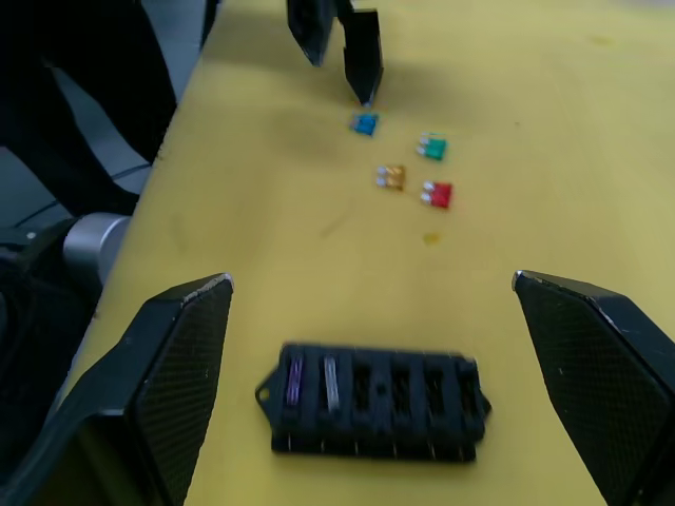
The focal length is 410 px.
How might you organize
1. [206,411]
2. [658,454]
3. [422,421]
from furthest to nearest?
[422,421]
[206,411]
[658,454]

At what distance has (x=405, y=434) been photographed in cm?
16.6

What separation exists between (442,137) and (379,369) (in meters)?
0.194

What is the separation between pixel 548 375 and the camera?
89 millimetres

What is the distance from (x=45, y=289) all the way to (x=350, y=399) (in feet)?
0.909

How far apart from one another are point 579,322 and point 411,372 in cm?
11.0

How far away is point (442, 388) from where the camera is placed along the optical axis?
0.574ft

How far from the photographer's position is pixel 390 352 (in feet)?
0.603

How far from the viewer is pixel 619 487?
0.066 meters

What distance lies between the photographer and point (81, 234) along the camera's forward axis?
0.364 m

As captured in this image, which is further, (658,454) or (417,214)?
(417,214)

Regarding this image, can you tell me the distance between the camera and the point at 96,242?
0.362m

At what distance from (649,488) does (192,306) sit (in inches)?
3.10

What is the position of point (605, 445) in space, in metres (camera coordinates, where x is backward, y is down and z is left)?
(-0.069, 0.033, -0.045)

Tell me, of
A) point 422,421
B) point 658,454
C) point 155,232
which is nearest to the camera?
point 658,454

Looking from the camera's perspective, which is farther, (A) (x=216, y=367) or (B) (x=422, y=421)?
(B) (x=422, y=421)

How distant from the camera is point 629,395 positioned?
63 mm

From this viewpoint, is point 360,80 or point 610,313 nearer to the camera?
point 610,313

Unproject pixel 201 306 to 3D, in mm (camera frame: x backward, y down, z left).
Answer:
(-81, 11, 26)

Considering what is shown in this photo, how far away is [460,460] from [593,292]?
0.136 m

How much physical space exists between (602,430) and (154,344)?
0.076 metres

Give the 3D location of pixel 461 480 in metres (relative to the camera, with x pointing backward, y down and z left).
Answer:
(-0.188, 0.104, -0.057)

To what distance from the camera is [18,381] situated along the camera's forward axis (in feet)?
0.907
